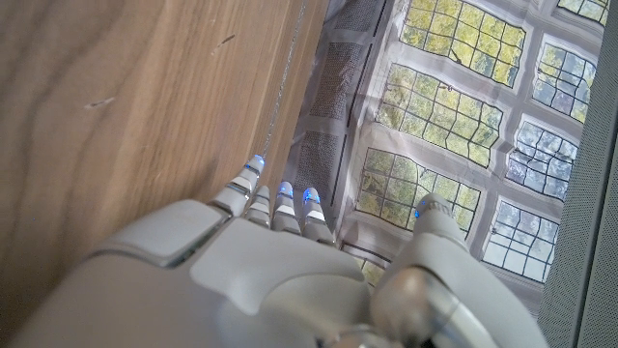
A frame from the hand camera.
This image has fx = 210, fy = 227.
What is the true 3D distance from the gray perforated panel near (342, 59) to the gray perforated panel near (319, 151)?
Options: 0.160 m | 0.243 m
0.243 m
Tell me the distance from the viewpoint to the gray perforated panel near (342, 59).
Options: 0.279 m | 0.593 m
0.593 m
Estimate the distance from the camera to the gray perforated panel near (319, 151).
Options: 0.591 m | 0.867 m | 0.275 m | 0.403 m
0.591 m
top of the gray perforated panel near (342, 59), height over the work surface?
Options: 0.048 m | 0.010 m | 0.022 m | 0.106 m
0.106 m
